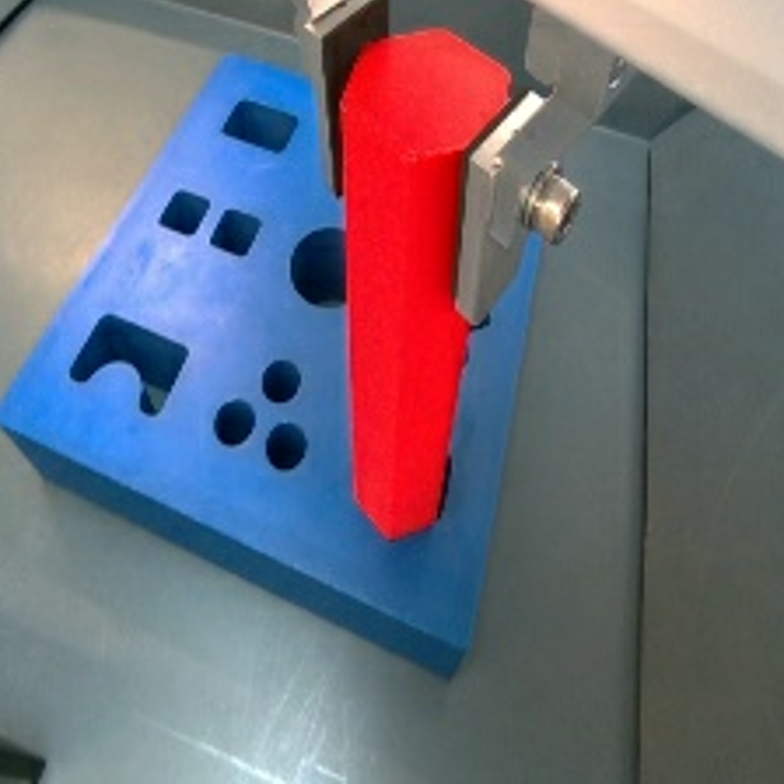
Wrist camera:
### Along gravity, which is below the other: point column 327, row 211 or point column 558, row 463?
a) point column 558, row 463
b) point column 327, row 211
a

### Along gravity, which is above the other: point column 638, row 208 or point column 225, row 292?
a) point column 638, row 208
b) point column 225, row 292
b

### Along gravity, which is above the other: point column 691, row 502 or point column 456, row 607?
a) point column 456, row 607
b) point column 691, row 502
a

